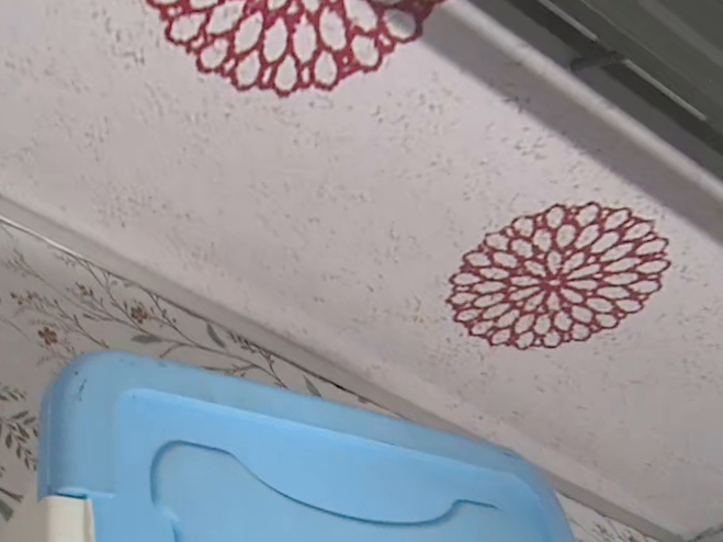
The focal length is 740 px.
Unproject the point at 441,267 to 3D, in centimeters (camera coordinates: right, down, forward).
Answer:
(6.0, -0.2, 70.9)

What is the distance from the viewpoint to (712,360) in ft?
2.724

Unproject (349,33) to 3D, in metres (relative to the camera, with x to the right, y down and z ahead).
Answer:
(-0.015, -0.155, 0.546)

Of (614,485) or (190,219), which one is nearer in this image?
(190,219)

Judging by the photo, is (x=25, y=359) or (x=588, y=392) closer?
(x=25, y=359)

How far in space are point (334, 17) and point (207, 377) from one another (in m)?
0.287

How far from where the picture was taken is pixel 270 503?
0.335 m

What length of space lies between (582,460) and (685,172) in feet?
1.236

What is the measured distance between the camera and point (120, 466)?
0.286 m

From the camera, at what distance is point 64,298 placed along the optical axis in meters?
0.545

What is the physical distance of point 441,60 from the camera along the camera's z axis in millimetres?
573

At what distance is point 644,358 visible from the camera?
0.823 m

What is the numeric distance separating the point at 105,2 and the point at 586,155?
37.8 centimetres

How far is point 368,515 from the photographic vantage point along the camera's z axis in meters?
0.377

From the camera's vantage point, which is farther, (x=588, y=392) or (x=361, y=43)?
(x=588, y=392)

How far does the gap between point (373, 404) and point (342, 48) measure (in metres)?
0.333

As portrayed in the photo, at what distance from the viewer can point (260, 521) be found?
325 millimetres

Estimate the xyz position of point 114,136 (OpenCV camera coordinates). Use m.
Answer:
(-0.197, -0.102, 0.567)

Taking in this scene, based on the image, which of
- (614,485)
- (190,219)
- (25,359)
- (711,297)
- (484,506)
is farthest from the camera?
(614,485)

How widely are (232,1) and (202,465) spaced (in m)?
0.320

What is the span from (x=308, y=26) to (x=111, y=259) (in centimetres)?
24.6

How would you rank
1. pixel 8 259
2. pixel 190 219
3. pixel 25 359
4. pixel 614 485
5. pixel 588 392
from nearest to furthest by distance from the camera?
pixel 25 359 → pixel 8 259 → pixel 190 219 → pixel 588 392 → pixel 614 485

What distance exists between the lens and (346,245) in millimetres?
678
